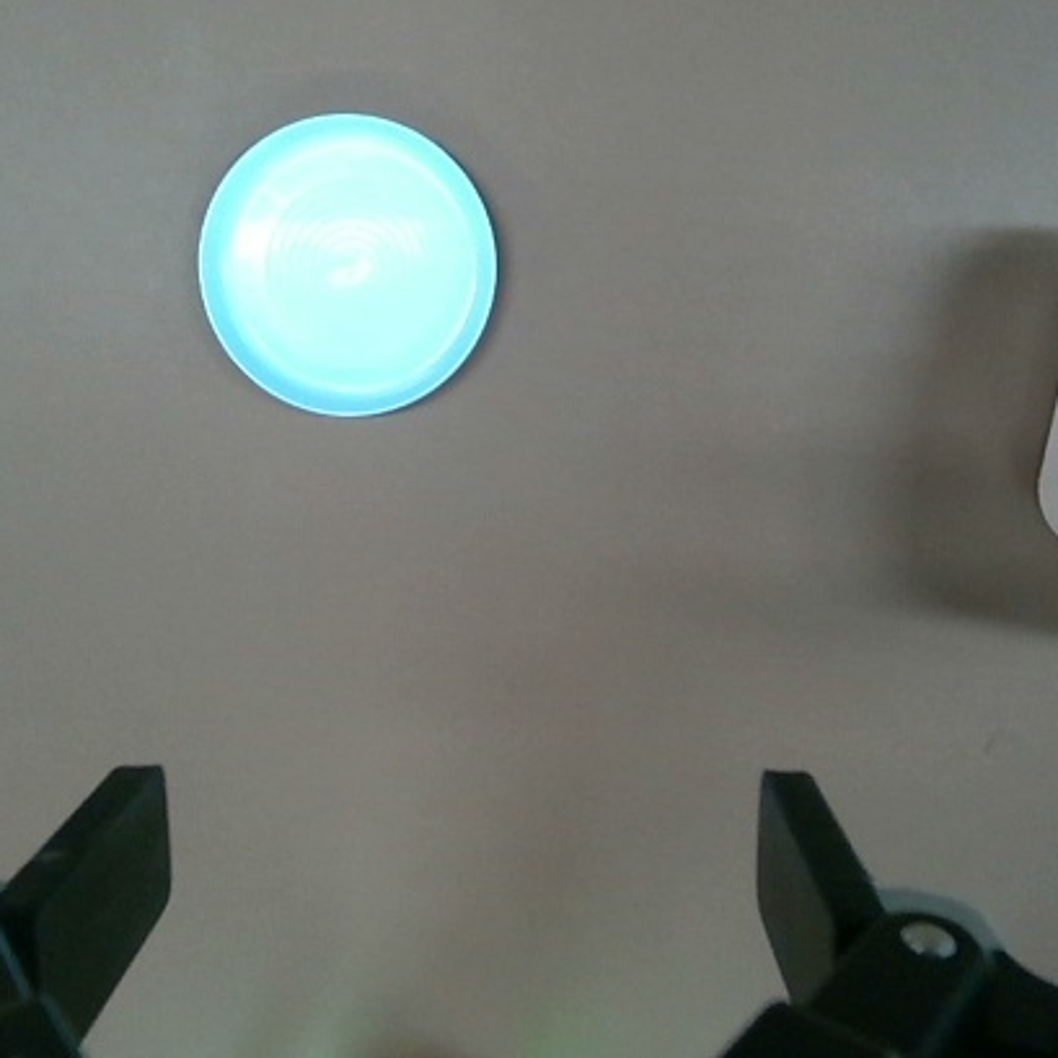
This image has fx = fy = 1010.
To pick up the light blue plate, how wide is it across?
[A] 0.094 m
[B] 0.184 m
[B]
Find the depth of the light blue plate.
[A] 0.184 m
[B] 0.626 m
[C] 0.339 m
[D] 1.154 m
[B]
